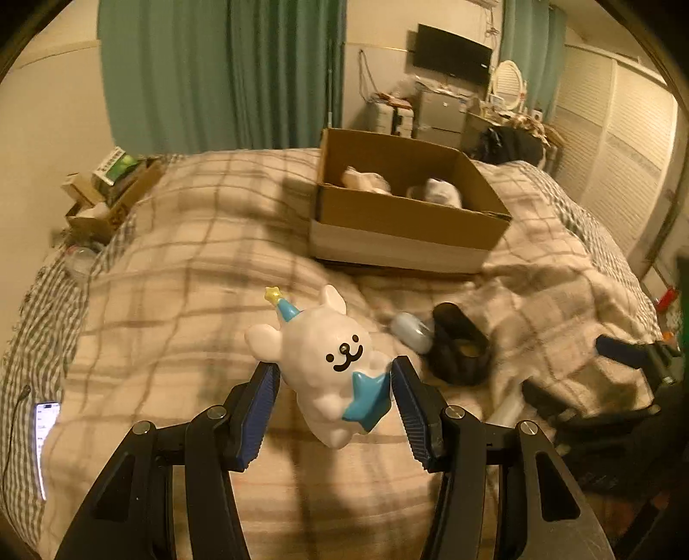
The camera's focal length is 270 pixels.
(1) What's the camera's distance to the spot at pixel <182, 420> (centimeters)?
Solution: 11.7 cm
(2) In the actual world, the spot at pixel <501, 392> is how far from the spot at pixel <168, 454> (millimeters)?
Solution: 229 mm
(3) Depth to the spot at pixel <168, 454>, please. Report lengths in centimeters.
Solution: 5.8 cm
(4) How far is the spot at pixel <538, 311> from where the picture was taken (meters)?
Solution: 0.205 m
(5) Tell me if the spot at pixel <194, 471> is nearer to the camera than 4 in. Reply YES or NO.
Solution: YES
